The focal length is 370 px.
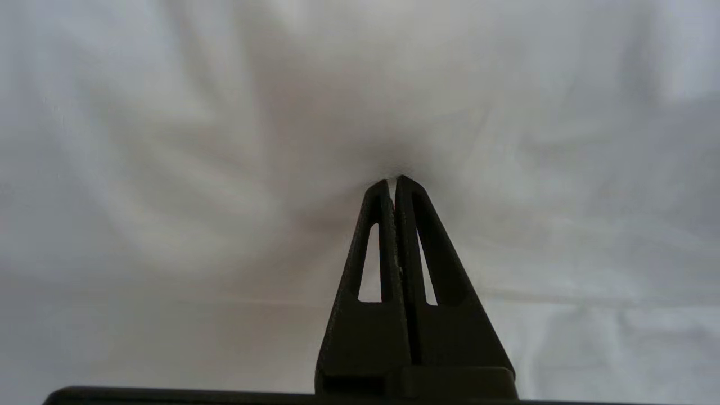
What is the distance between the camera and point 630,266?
14.1cm

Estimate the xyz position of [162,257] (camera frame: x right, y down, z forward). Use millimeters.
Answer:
(-77, 20, 142)

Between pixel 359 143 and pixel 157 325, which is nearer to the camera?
pixel 359 143

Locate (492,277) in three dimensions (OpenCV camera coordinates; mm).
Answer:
(55, 30, 150)

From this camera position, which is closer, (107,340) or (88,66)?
(88,66)

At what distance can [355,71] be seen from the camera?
0.10 metres

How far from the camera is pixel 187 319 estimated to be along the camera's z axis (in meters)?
0.17

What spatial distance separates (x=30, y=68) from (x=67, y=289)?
0.305ft

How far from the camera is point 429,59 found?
0.340ft

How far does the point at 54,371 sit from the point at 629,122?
23.8cm

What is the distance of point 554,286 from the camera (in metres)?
0.15

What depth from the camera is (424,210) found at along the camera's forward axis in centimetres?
11.4

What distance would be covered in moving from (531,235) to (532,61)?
0.210ft

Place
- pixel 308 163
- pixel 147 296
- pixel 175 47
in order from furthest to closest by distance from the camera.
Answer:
1. pixel 147 296
2. pixel 308 163
3. pixel 175 47

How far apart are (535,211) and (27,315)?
0.709ft

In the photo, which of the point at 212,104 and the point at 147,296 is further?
the point at 147,296

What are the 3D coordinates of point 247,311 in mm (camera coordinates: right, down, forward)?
(-52, 50, 171)

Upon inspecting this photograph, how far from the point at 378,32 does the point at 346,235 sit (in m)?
0.07

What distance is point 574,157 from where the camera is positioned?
119 millimetres

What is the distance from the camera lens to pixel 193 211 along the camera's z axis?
0.431ft

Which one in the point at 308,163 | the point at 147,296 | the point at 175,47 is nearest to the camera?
the point at 175,47

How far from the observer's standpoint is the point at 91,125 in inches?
4.38

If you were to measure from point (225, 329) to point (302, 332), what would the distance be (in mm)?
35
